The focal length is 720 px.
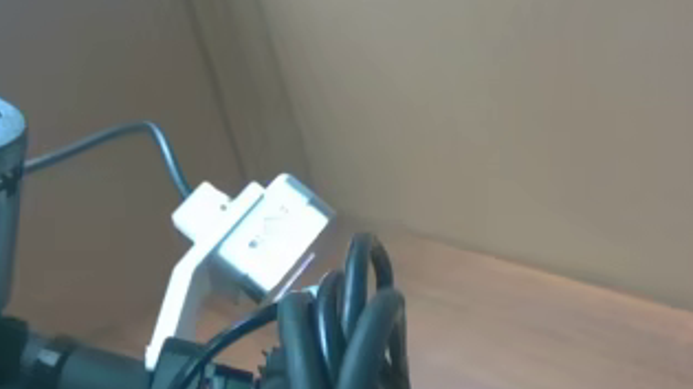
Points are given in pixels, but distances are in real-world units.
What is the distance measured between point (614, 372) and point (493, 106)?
1.006 ft

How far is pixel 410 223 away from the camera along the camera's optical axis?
3.376 feet

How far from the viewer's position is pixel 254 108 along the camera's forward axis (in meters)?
1.11

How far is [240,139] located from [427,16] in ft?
1.31

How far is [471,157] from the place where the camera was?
0.87 m

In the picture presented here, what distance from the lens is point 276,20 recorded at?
1057 millimetres

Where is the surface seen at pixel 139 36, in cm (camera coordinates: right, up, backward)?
(-29.1, 22.3, -98.5)

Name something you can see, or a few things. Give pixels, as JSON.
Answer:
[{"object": "cables", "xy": [353, 328]}]

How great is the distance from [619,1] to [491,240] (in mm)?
366

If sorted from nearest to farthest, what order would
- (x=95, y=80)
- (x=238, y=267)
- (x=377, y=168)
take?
(x=238, y=267) < (x=95, y=80) < (x=377, y=168)

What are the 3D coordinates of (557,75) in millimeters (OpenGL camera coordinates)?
(213, 121, -720)

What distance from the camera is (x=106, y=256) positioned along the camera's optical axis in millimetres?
991

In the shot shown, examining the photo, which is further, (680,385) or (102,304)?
(102,304)

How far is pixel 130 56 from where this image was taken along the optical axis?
3.220 feet

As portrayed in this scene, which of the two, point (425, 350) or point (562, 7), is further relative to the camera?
point (425, 350)

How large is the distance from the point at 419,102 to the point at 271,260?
0.69 metres

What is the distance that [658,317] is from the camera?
719 millimetres

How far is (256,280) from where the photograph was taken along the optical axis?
0.764 feet
